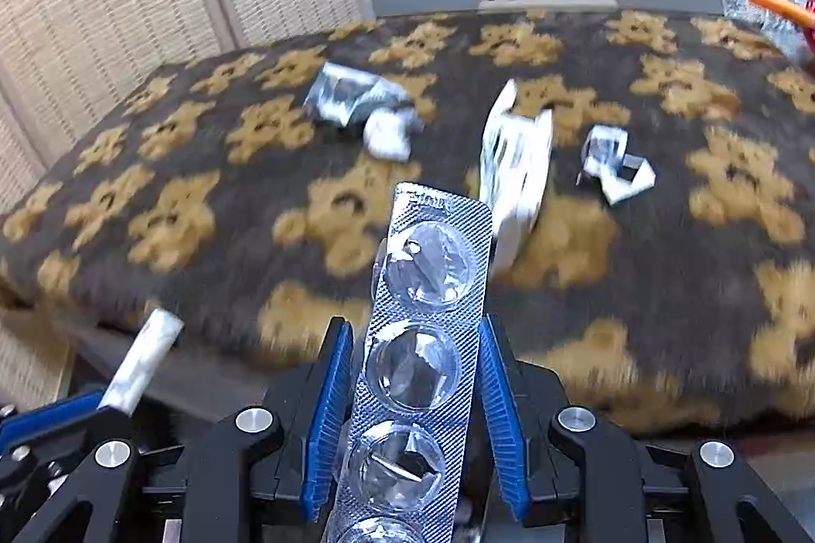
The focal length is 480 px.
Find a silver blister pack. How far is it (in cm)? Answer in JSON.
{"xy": [391, 521], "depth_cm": 9.5}
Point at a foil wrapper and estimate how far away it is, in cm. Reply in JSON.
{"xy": [516, 151], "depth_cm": 32.5}
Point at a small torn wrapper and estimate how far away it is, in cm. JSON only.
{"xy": [623, 176], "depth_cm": 31.5}
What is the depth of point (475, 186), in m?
0.358
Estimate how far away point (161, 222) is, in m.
0.415
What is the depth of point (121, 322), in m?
0.371
